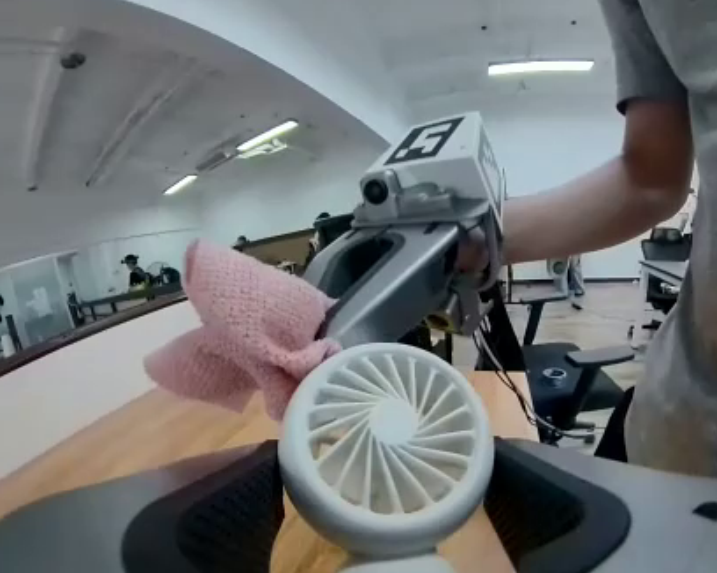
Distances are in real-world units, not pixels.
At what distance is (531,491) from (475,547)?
254mm

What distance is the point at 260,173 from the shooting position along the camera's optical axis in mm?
5150

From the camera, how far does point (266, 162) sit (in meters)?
5.06

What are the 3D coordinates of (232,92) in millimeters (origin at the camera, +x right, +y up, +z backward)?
(-1767, 2722, -3153)

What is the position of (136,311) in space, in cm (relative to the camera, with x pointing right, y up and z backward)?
(-69.0, -6.4, -69.7)

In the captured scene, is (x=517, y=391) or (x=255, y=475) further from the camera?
(x=517, y=391)

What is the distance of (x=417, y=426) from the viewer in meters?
0.09

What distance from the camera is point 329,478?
77mm

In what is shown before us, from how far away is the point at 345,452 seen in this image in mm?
84

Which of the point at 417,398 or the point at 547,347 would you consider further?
the point at 547,347

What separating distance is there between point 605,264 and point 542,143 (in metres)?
2.21

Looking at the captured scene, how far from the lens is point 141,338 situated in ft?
2.28

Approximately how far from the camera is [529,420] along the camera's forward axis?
35.8 centimetres

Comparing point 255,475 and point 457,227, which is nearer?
point 255,475

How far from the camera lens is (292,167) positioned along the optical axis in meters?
4.87

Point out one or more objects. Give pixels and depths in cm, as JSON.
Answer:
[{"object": "fan", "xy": [383, 447], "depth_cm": 8.4}]

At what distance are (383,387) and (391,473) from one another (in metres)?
0.03
